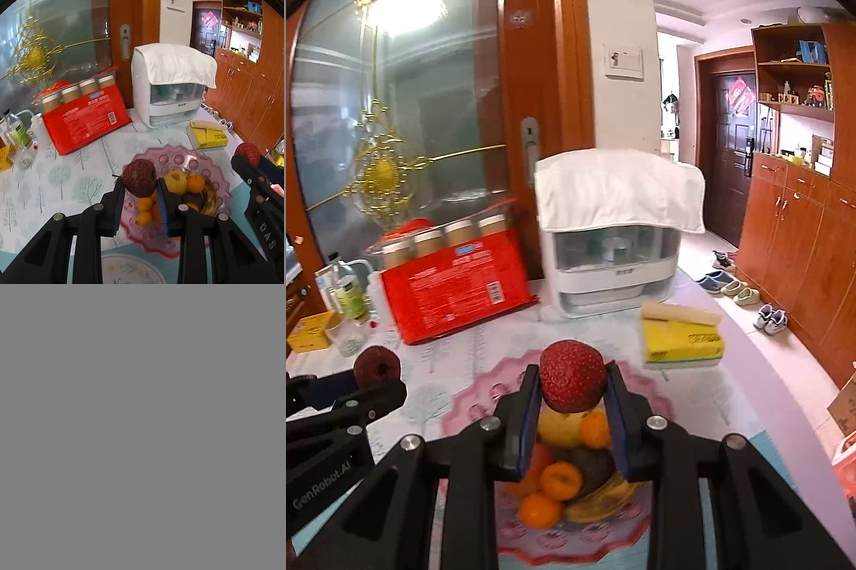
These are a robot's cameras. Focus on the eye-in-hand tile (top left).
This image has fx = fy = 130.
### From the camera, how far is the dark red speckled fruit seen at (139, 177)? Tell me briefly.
About 10.1 cm from the camera.

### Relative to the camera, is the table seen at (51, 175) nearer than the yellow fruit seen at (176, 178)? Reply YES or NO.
NO.

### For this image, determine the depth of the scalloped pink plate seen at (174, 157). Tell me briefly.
About 36.0 cm from the camera.

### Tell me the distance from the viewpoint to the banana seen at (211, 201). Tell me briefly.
Around 25.5 cm.

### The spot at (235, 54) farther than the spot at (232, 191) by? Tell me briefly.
Approximately 86.2 cm.

